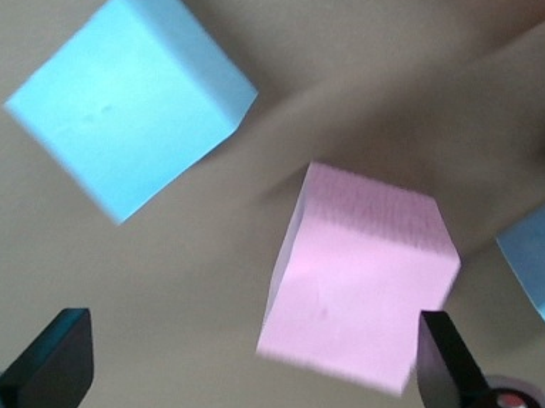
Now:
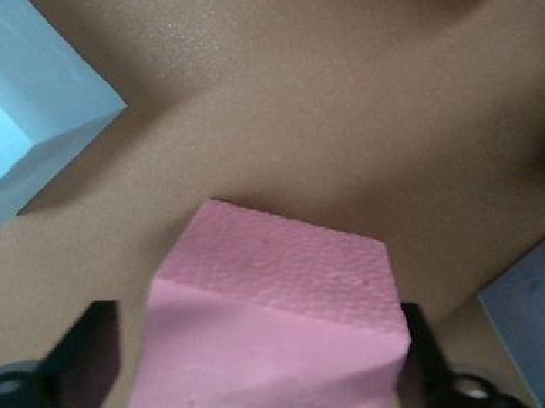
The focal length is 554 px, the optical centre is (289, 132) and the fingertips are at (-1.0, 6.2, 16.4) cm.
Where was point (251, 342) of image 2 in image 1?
[359, 260]
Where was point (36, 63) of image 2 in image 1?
[214, 68]
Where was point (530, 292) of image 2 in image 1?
[532, 237]
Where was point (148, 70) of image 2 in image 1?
[275, 69]
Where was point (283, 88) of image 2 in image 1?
[370, 87]
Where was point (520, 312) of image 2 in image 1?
[525, 250]
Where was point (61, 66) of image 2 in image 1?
[223, 67]
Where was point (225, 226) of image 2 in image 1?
[331, 182]
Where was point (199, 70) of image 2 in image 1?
[311, 71]
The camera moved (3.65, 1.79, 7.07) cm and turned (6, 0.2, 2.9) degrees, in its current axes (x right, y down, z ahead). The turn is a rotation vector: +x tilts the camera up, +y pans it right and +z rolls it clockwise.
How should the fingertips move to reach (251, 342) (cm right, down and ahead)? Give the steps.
Same point in image 1: (359, 260)
Lens distortion: small
Without the rotation = (359, 260) rotated by (-6, -0.2, -2.9) degrees = (367, 319)
Disparity in x = 367 - 251 = 116 px
Pixels from centre = 367 - 289 = 78 px
Depth = (focal length * move right - pixels from centre * move ahead) / disparity = (554 * 3.65 - 78 * 7.07) / 116 = (2022.1 - 551.46) / 116 = 1470.64 / 116 = 12.7 cm
Right of the camera = (x - centre x) * depth / focal length = (251 - 289) * 12.7 / 554 = -0.9 cm
Down from the camera = (y - centre y) * depth / focal length = (342 - 132) * 12.7 / 554 = 4.8 cm
From the fingertips = (right, down, depth) - fingertips = (-0.9, 4.8, 12.7) - (-1.0, 6.2, 16.4) = (0.1, -1.4, -3.7) cm
Would the fingertips close on that exact spot? maybe
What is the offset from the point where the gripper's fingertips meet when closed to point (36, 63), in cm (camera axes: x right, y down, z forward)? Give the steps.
Same point in image 1: (214, 68)
Lens distortion: small
Without the rotation = (214, 68) rotated by (-6, -0.2, -2.9) degrees = (211, 130)
Disparity in x = 211 - 36 = 175 px
Pixels from centre = 211 - 289 = -78 px
Depth = (focal length * move right - pixels from centre * move ahead) / disparity = (554 * 3.65 - (-78) * 7.07) / 175 = (2022.1 - (-551.46)) / 175 = 2573.56 / 175 = 14.7 cm
Right of the camera = (x - centre x) * depth / focal length = (36 - 289) * 14.7 / 554 = -6.7 cm
Down from the camera = (y - centre y) * depth / focal length = (63 - 132) * 14.7 / 554 = -1.8 cm
From the fingertips = (right, down, depth) - fingertips = (-6.7, -1.8, 14.7) - (-1.0, 6.2, 16.4) = (-5.7, -8.0, -1.7) cm
Would the fingertips close on that exact spot? no
